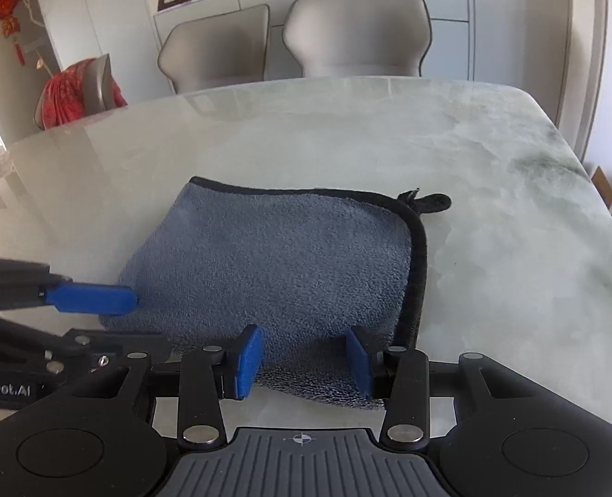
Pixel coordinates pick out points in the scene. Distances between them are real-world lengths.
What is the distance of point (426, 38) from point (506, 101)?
0.569m

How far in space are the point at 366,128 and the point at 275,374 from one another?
0.927 ft

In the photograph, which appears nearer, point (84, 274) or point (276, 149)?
point (84, 274)

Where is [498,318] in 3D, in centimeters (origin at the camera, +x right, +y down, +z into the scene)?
(10.6, 3.8, 16.6)

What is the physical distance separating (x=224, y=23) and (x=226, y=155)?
87.3cm

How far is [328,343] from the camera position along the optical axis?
0.157 metres

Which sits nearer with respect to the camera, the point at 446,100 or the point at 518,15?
the point at 446,100

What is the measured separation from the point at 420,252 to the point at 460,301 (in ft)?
0.120

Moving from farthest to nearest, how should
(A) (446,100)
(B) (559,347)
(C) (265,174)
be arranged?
(A) (446,100) > (C) (265,174) > (B) (559,347)

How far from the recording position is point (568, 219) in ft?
0.686

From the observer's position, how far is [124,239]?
27.5 cm

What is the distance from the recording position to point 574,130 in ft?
2.804

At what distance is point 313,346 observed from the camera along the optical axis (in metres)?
0.158

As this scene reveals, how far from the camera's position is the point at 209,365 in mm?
83

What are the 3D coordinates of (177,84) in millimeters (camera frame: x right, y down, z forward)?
(-451, -578, 1058)

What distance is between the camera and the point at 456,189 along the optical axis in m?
0.251

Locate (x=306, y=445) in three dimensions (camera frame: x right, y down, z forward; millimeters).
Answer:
(0, 35, 55)

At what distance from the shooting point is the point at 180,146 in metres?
0.399

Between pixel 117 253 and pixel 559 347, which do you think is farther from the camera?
pixel 117 253

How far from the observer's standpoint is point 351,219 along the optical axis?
211 millimetres

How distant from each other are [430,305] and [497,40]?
45.31 inches

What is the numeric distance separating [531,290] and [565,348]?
4.3cm

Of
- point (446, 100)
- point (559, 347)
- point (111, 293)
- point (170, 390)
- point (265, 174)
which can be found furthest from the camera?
point (446, 100)
